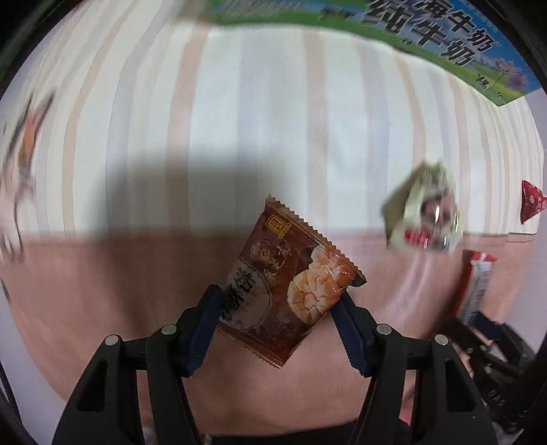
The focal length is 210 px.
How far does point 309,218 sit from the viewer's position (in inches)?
5.58

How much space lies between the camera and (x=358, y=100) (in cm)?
13.3

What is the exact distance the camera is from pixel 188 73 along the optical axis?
0.120 meters

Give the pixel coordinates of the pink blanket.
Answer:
[103, 291]

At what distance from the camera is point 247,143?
13.1 centimetres

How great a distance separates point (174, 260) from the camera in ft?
0.467

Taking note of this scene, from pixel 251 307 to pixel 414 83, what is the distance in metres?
0.236

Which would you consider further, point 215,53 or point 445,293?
point 445,293

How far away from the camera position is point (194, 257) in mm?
143

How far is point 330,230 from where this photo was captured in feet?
0.473

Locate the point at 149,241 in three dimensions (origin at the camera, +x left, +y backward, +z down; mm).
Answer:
(92, -139, 9)

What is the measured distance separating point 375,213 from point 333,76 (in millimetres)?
113

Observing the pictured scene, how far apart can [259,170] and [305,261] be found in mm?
71

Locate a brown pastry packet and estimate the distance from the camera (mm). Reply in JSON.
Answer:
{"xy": [291, 284], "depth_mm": 97}

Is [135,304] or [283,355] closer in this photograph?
[283,355]

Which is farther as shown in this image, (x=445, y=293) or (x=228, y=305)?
(x=445, y=293)

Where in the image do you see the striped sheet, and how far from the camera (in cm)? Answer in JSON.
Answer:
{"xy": [256, 120], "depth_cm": 13.0}

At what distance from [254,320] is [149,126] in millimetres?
148

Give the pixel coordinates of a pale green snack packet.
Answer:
(424, 212)

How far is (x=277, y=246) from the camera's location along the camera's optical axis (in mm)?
97

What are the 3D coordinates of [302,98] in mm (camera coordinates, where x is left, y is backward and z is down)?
(-21, -131, -95)
